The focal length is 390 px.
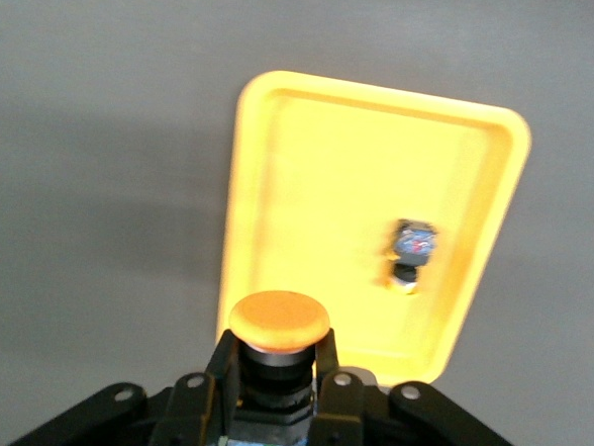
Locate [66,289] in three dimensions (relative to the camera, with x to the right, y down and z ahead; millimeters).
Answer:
(-271, 78, 456)

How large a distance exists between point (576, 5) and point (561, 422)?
0.508m

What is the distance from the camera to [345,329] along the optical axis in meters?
0.470

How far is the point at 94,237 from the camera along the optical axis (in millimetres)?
429

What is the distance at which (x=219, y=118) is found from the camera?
377mm

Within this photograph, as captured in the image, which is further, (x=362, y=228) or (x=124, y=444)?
(x=362, y=228)

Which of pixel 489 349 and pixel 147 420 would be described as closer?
pixel 147 420

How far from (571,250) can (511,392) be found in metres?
0.209

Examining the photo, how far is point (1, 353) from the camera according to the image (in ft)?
1.622

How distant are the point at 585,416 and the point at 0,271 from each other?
75.9 centimetres

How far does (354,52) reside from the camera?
352 millimetres

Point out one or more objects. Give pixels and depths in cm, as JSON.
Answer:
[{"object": "orange-yellow cap", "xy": [279, 320], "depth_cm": 14.7}, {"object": "yellow tray", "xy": [313, 177], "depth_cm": 39.5}]

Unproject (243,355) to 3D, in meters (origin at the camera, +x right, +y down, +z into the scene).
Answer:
(-0.020, 0.050, 0.146)

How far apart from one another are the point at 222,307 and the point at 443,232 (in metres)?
0.254

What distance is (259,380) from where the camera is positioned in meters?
0.143

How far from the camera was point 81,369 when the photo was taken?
50.3cm

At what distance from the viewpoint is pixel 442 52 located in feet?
1.149
